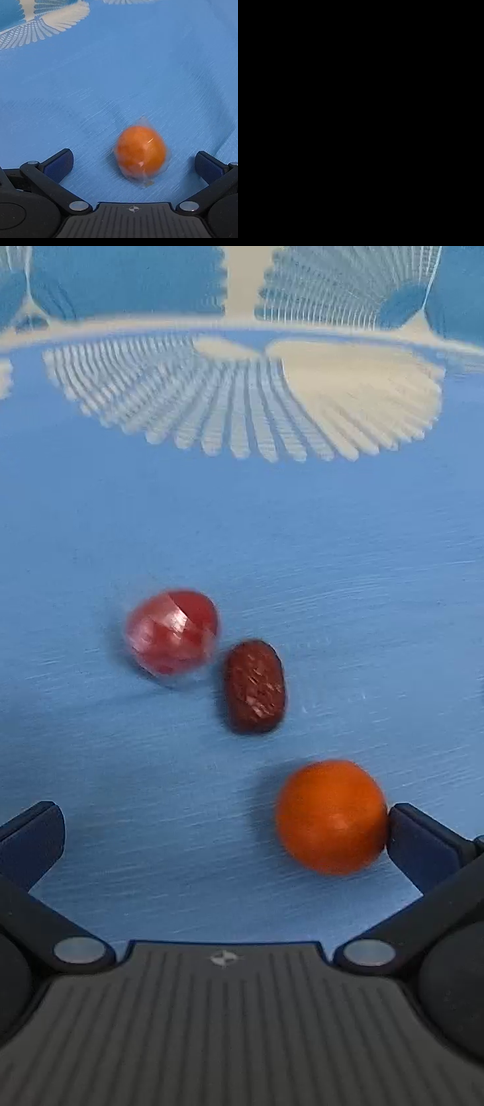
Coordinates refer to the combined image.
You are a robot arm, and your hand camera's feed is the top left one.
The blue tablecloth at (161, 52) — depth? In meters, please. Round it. 0.23m
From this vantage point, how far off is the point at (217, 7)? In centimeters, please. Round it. 39cm
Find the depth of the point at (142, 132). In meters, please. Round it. 0.13m
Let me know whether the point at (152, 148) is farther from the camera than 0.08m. yes
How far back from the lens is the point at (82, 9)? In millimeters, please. 384mm
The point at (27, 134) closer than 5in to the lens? no
